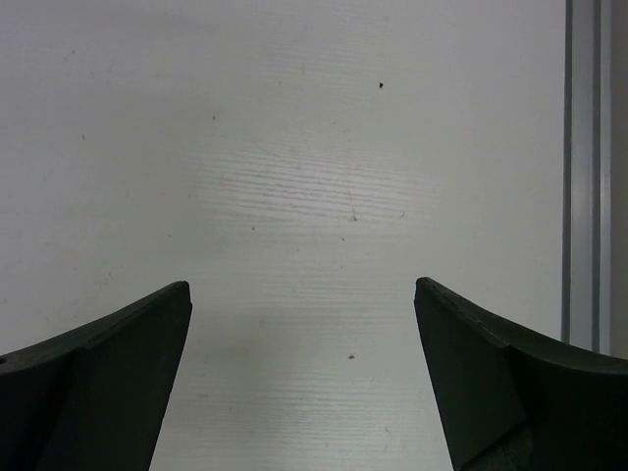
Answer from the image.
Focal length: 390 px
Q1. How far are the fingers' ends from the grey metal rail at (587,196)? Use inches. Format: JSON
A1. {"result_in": 12.0}

